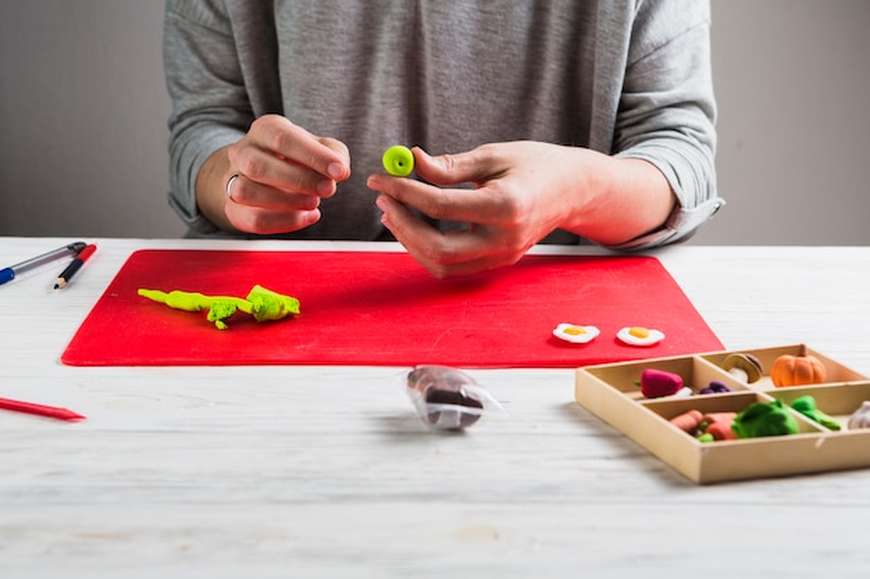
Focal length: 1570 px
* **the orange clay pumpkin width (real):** 1.2 inches
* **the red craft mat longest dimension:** 16.3 inches
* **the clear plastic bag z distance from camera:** 34.5 inches
